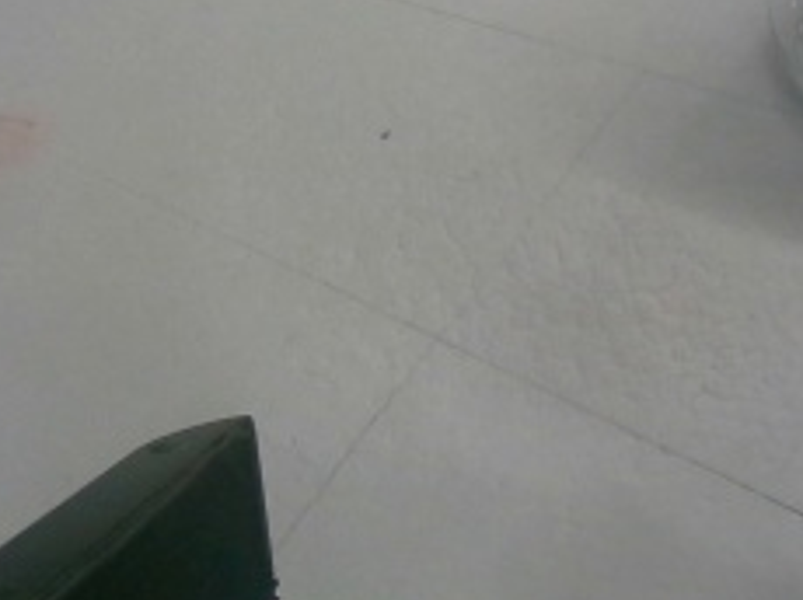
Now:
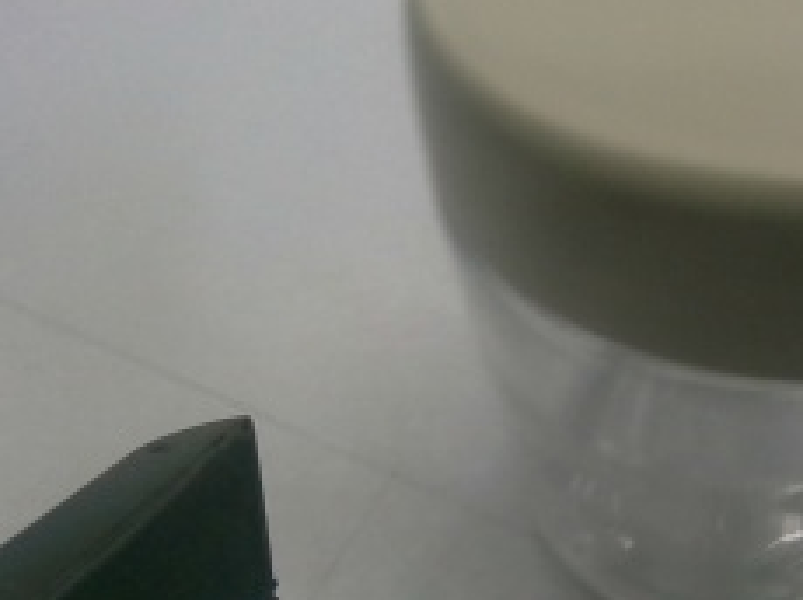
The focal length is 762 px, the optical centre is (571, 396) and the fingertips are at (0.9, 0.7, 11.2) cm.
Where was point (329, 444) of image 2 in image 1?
[578, 49]
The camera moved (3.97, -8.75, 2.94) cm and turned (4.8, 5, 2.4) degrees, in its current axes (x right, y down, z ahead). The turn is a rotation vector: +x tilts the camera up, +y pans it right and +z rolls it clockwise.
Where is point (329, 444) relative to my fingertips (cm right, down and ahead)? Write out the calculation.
Same point in image 1: (578, 49)
Lens distortion: small
With the camera's turn undone = (578, 49) rotated by (-4.8, -5, -2.4) degrees = (499, 124)
Disparity in y = 124 - 444 = -320 px
Pixels from centre = 124 - 396 = -272 px
Depth = (focal length · move down - pixels from centre · move ahead) / disparity = (762 · (-8.75) - (-272) · 2.94) / (-320) = (-6667.5 - (-799.68)) / (-320) = -5867.82 / (-320) = 18.3 cm
Right of the camera = (x - centre x) · depth / focal length = (329 - 571) · 18.3 / 762 = -5.8 cm
Down from the camera = (y - centre y) · depth / focal length = (444 - 396) · 18.3 / 762 = 1.2 cm
Offset = (right, down, depth) - fingertips = (-5.8, 1.2, 18.3) - (0.9, 0.7, 11.2) = (-6.7, 0.5, 7.1) cm
Is that point where the fingertips would close? no
